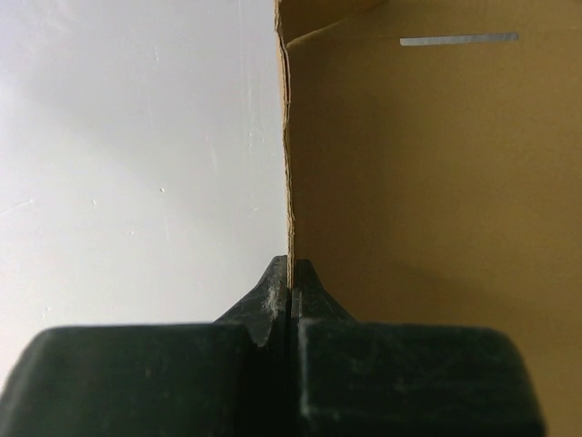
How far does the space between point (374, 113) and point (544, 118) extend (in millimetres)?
98

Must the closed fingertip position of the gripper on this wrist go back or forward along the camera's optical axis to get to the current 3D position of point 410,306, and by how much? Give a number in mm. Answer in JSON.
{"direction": "forward", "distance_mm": 44}

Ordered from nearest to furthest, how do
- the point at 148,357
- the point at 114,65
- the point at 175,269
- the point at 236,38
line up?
the point at 148,357 < the point at 114,65 < the point at 236,38 < the point at 175,269

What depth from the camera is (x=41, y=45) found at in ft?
1.430

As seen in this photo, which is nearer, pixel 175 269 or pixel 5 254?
pixel 5 254

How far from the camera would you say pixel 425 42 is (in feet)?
0.628

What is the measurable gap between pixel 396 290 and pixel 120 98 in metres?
0.468

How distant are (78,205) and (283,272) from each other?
51.5cm

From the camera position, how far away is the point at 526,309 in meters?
0.201

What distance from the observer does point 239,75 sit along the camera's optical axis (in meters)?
0.535

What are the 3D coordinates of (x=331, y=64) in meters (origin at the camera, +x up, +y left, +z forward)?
(0.082, -0.021, 0.188)

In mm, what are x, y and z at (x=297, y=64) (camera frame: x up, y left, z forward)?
(80, -3, 182)

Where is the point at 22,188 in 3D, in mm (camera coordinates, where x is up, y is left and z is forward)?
(45, 376, 491)

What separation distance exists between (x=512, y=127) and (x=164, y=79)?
0.454 m

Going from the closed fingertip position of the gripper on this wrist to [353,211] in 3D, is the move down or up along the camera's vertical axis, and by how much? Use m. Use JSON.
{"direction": "up", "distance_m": 0.022}

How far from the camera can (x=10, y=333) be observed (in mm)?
570

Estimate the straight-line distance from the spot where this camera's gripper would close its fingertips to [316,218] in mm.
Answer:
43

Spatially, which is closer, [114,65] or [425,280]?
[425,280]

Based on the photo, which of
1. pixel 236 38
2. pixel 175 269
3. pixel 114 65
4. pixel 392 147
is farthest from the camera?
pixel 175 269

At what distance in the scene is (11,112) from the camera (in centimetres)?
45.2

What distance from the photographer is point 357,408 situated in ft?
0.099

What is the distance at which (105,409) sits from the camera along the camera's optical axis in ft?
0.097

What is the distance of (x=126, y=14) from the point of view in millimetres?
454

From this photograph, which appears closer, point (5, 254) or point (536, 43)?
point (536, 43)

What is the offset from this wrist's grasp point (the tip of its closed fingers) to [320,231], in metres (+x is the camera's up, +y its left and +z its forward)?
(0.011, -0.017, 0.036)

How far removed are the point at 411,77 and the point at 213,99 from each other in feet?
1.326

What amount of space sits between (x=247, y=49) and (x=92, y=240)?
38.0 centimetres
